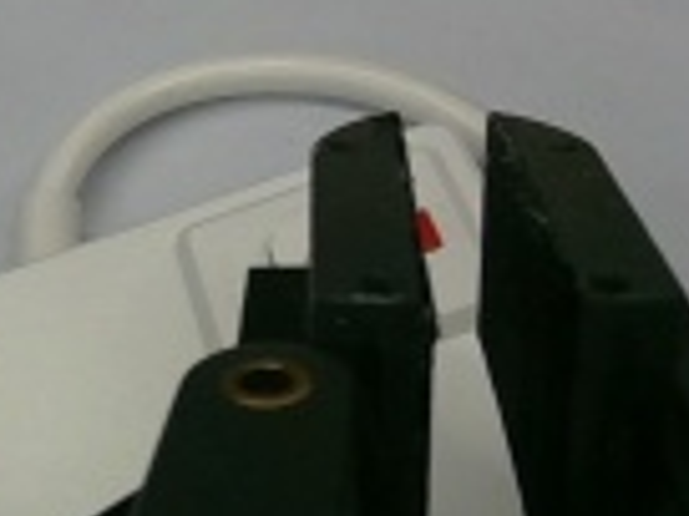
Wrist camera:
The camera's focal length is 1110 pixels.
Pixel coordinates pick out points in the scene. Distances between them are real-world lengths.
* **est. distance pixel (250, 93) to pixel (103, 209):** 3.2 cm
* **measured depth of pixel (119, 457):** 13.6 cm
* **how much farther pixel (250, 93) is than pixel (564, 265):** 11.6 cm
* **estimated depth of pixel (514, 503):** 12.5 cm
